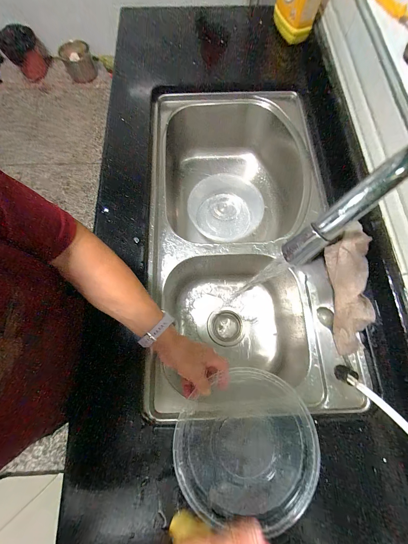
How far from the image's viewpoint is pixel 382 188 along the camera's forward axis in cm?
18.5

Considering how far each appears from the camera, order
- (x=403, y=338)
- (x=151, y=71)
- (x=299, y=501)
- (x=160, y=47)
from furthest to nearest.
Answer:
(x=151, y=71)
(x=160, y=47)
(x=403, y=338)
(x=299, y=501)

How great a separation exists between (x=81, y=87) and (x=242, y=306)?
1.863m

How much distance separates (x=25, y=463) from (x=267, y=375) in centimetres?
129.7

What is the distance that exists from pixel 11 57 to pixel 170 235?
211.2 centimetres

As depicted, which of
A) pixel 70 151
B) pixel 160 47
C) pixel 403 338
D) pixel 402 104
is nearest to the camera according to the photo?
pixel 403 338

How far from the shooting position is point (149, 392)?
413 mm

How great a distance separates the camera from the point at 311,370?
43.4 cm

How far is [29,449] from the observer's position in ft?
3.289

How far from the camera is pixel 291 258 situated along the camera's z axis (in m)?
0.497

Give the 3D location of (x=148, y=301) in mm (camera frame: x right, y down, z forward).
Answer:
(-90, 46, 350)

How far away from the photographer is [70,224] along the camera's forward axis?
0.961ft

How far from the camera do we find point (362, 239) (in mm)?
409

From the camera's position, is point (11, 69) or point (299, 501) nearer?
point (299, 501)

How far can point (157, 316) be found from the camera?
0.349m

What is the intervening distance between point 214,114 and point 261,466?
2.913 ft

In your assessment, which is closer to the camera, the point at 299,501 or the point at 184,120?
the point at 299,501

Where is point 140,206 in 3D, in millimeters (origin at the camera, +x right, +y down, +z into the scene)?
(-151, -156, 519)

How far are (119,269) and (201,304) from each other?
1.138 feet

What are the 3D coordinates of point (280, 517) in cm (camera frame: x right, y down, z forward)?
(11.8, 37.6, 33.5)

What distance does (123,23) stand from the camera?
67.1 centimetres

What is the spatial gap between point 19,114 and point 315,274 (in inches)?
81.75

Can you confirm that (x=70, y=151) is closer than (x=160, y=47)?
No
